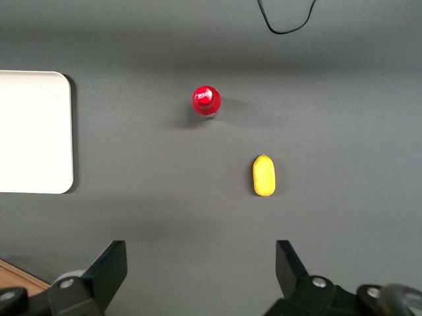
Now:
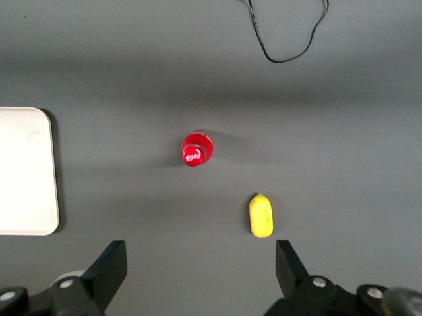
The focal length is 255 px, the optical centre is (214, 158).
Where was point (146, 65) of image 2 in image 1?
[160, 35]
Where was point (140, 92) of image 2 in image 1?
[153, 59]
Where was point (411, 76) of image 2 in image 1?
[403, 47]
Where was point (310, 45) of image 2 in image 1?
[309, 18]
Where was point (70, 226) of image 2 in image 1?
[83, 186]
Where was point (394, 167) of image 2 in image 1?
[389, 133]
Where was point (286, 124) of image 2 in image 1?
[287, 90]
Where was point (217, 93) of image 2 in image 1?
[224, 61]
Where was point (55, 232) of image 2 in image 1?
[68, 192]
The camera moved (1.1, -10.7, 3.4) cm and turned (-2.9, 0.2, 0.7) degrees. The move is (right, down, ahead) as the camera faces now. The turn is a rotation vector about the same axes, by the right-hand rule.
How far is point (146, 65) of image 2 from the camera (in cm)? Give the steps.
Match in image 1: (160, 35)
Lens distortion: small
With the camera's turn undone = (160, 35) rotated by (2.9, -0.2, -0.7) degrees = (156, 19)
Parallax in y = 19 - 65 = -46 px
Pixels from centre = 19 - 158 = -139 px
Depth = (focal length * move down - pixels from centre * move ahead) / parallax = (255 * (-10.7) - (-139) * 3.4) / (-46) = (-2728.5 - (-472.6)) / (-46) = -2255.9 / (-46) = 49.0 cm
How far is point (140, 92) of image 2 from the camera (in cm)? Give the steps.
Match in image 1: (153, 59)
Lens distortion: small
With the camera's turn undone = (153, 59) rotated by (2.9, -0.2, -0.7) degrees = (149, 45)
Parallax in y = 45 - 92 = -47 px
Pixels from centre = 45 - 158 = -113 px
Depth = (focal length * move down - pixels from centre * move ahead) / parallax = (255 * (-10.7) - (-113) * 3.4) / (-47) = (-2728.5 - (-384.2)) / (-47) = -2344.3 / (-47) = 49.9 cm
